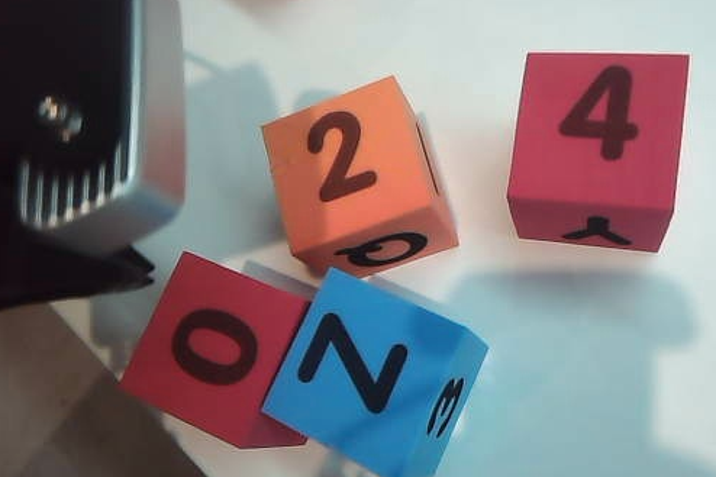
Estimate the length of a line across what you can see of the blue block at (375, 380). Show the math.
Real size ≈ 4.8 cm
Edges: (342, 451), (412, 305)
Size in the image = sqrt((412 - 342)^2 + (451 - 305)^2) = 162 px
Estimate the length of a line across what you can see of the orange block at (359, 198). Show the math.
Real size ≈ 6.6 cm
Edges: (327, 100), (383, 268)
Size in the image = sqrt((383 - 327)^2 + (268 - 100)^2) = 177 px
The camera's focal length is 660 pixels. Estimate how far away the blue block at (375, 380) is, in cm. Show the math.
Depth = focal length * real size / size in the image = 660 * 4.8 / 162 = 19.6 cm
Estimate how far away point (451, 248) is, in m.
0.26
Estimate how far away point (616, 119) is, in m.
0.20
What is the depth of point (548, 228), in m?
0.23
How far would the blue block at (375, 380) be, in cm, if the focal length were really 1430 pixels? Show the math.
Depth = focal length * real size / size in the image = 1430 * 4.8 / 162 = 42.4 cm
